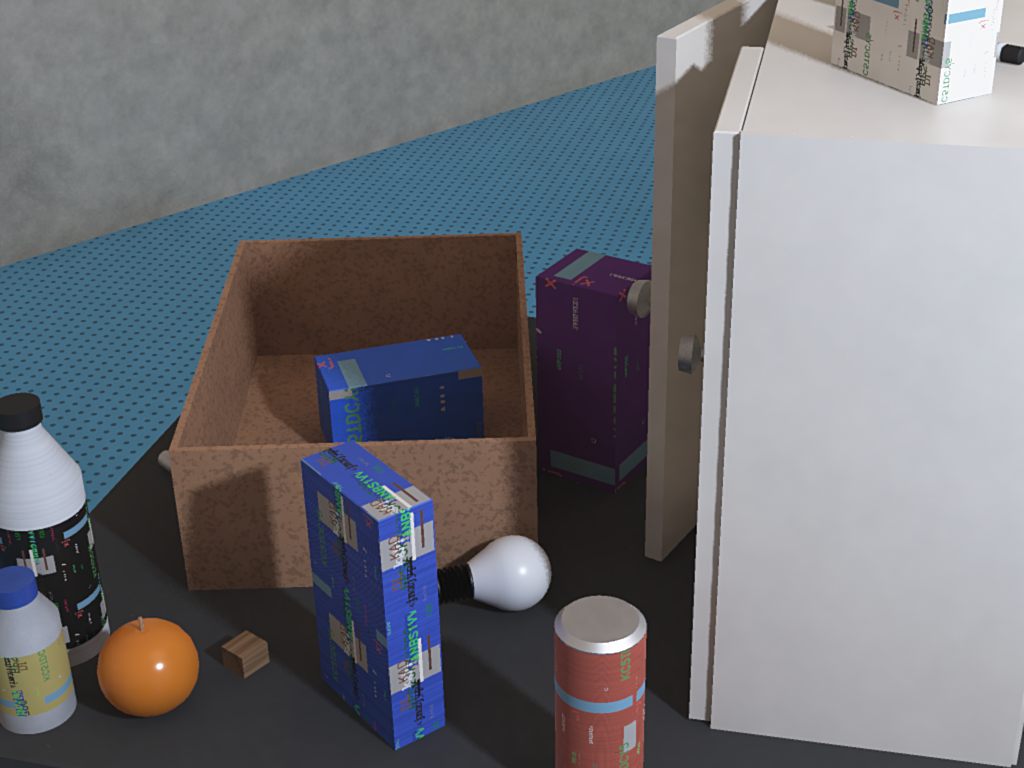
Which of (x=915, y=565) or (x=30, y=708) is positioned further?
(x=30, y=708)

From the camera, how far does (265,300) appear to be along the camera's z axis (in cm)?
145.3

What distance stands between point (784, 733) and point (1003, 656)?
14.9 cm

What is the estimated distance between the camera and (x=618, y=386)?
47.73 inches

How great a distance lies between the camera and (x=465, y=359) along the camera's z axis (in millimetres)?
1313

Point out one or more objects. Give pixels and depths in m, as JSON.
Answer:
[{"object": "bottle", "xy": [31, 657], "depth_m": 0.988}, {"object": "block", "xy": [245, 654], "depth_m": 1.056}]

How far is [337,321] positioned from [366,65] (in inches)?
118.23

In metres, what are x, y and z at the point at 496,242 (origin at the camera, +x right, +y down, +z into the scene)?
(-0.014, -0.131, 1.430)

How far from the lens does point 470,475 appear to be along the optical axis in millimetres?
1110

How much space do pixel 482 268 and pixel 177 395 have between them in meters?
1.877

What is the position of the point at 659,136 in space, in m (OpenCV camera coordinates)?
(0.096, -0.162, 1.013)

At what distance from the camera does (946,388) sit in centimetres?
85.6

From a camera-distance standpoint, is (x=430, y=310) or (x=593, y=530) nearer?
(x=593, y=530)

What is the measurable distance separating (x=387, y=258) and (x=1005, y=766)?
0.724 meters

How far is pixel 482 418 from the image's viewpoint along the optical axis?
4.344 ft

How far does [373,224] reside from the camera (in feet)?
13.069

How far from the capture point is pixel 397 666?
0.964 m

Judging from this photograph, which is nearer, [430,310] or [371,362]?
[371,362]
